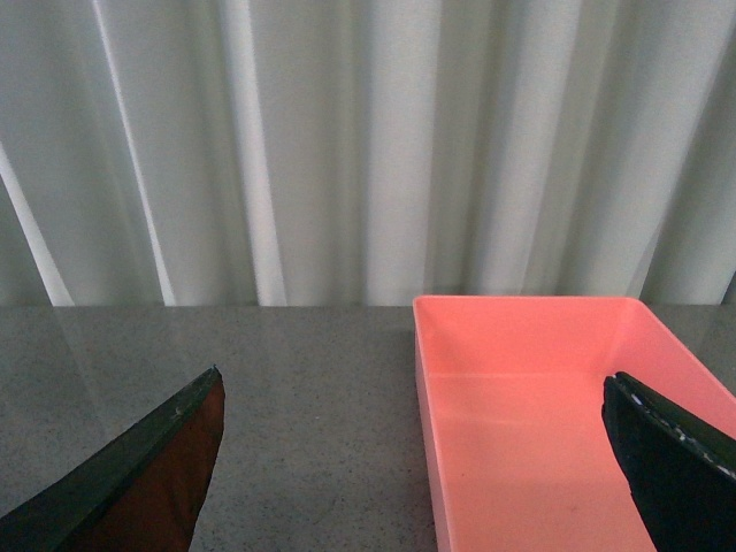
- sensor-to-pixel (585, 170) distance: 0.610 m
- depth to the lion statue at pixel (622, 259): lion statue not visible
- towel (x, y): can't see any towel
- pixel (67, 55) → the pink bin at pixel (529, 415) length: 0.664 m
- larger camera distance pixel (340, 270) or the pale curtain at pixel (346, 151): pixel (340, 270)
